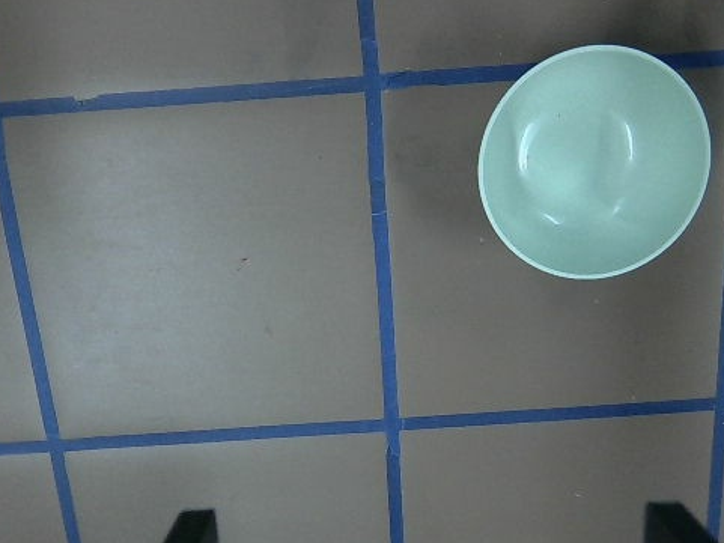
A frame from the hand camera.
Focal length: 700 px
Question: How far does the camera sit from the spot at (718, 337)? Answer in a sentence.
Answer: I'd say 48.2 centimetres.

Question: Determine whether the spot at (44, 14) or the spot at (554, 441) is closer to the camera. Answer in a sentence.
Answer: I'd say the spot at (44, 14).

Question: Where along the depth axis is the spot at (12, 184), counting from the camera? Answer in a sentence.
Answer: It's 46.1 centimetres away.

